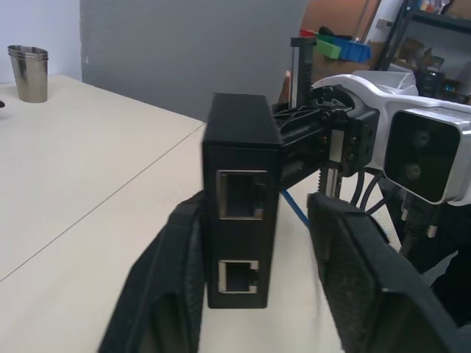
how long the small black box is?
roughly 8.3 cm
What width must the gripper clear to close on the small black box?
roughly 2.2 cm
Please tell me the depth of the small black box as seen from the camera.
roughly 8.1 cm
